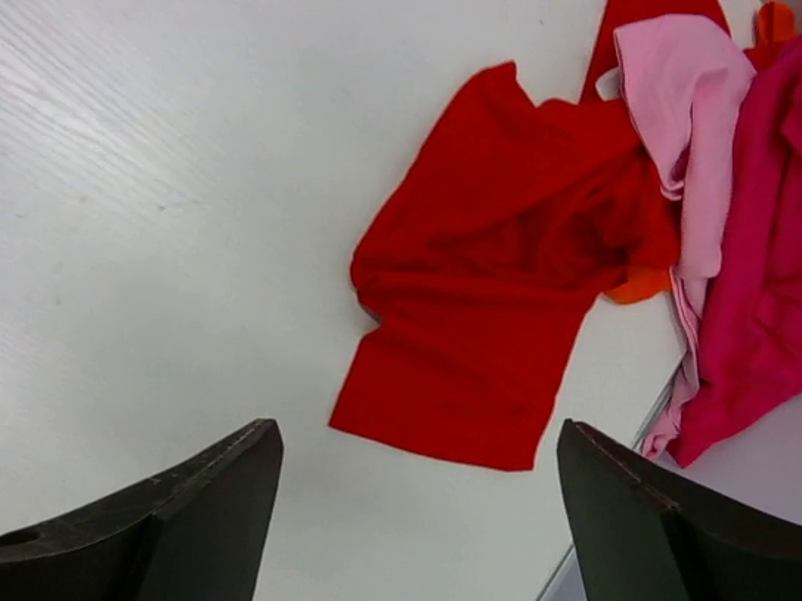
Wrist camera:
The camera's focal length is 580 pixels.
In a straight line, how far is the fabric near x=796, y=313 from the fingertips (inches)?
16.5
